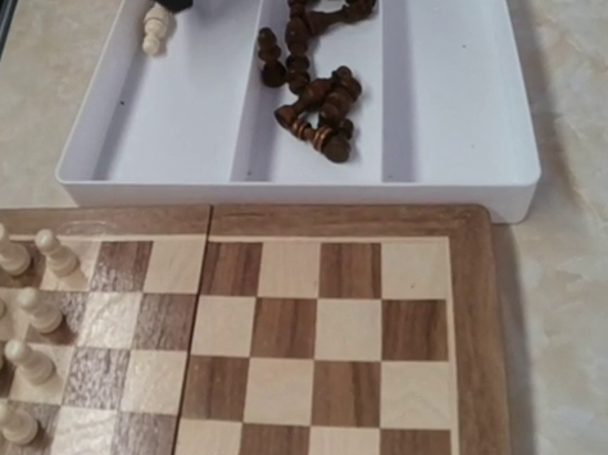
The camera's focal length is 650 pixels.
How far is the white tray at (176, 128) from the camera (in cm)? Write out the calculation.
True span ~ 27.2 cm
Opposite edges: (105, 47), (518, 65)
Apparent span = sqrt((518 - 105)**2 + (65 - 47)**2) = 413 px
Depth = focal length * true span / apparent span = 650 * 27.2 / 413 = 42.8 cm
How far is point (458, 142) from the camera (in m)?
0.37
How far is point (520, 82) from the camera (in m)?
0.35
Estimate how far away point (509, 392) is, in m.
0.28
